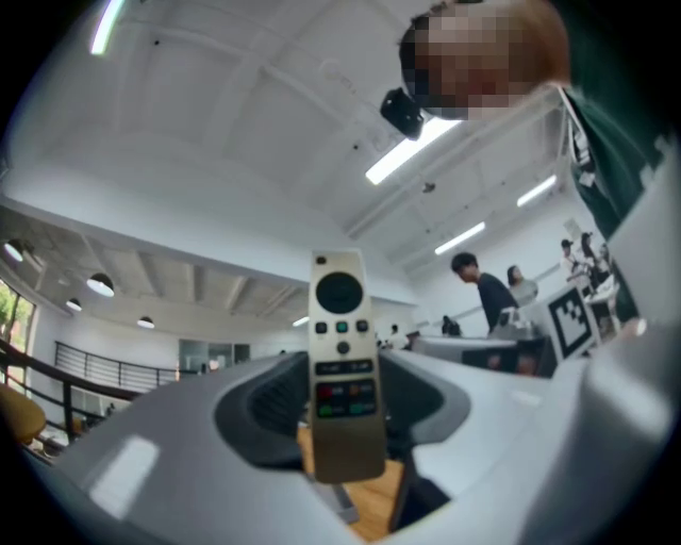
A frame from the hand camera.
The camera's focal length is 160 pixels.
| nearer item, the remote control located at x=343, y=367 vs the surface at x=467, y=328 | the remote control located at x=343, y=367 |
| distance between the remote control located at x=343, y=367 and the surface at x=223, y=314 | 23 feet |
| estimated 3D distance, the surface at x=362, y=227 to the surface at x=229, y=326 | 20 feet |
| farther from camera (the surface at x=229, y=326 vs the surface at x=381, y=177) | the surface at x=229, y=326 |
| camera-to-surface at x=389, y=237 distance | 12 feet |
| greater camera distance (the surface at x=223, y=314, the surface at x=312, y=299) | the surface at x=223, y=314 |
